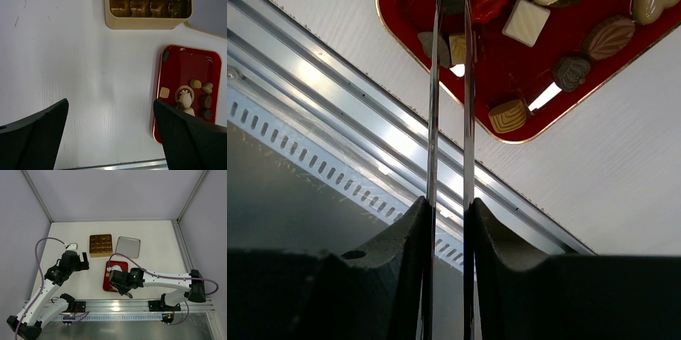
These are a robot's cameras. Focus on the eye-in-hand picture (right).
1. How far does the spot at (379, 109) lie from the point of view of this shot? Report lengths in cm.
around 25.8 centimetres
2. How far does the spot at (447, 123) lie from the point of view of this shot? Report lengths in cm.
around 25.7 centimetres
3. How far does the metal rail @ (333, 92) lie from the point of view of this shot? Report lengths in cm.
around 25.5 centimetres
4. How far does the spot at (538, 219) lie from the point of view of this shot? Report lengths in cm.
around 29.9 centimetres
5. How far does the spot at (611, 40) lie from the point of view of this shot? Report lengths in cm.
around 19.4 centimetres
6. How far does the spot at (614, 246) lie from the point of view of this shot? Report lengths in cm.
around 30.4 centimetres
